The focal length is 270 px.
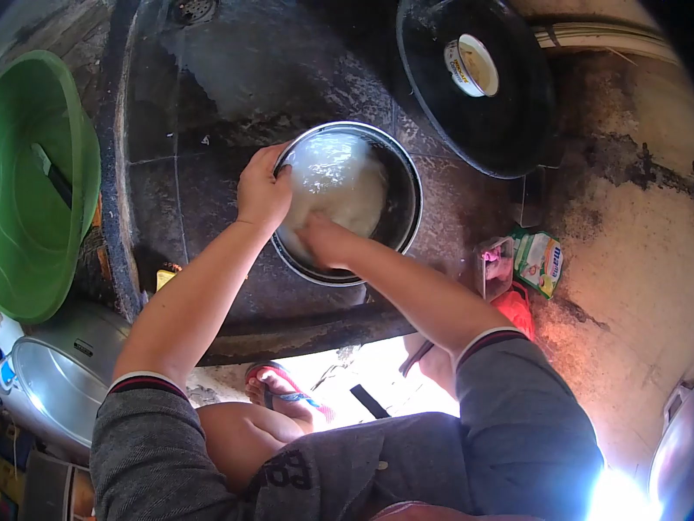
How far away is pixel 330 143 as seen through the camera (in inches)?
14.92

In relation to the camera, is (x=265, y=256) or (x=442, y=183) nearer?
(x=265, y=256)

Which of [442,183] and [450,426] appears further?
[442,183]

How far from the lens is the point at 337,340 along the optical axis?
0.542m

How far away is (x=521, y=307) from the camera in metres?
0.637

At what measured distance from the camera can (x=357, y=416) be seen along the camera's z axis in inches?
23.55

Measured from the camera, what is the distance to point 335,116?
1.416 feet

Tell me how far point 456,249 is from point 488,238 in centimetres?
11.8

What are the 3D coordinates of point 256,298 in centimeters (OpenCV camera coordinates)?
(-17.9, 7.5, 50.5)

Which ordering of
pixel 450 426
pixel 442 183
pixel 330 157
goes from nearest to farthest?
pixel 450 426 → pixel 330 157 → pixel 442 183

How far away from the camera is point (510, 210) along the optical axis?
63.0 cm

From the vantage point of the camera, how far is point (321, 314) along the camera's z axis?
0.570m

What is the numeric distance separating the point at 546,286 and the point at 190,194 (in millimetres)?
842

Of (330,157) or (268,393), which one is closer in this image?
(330,157)

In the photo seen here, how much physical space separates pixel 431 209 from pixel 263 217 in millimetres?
399

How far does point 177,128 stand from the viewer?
0.347m

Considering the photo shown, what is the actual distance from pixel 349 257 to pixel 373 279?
4.4cm

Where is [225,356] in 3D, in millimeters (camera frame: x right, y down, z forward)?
(-243, 193, 471)

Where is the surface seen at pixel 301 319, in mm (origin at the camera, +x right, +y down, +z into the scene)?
(-96, 128, 559)

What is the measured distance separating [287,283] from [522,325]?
69.4cm

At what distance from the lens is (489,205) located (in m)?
0.612

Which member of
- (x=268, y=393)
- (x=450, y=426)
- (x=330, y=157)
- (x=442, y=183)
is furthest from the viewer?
(x=442, y=183)

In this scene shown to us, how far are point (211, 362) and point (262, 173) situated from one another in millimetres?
387
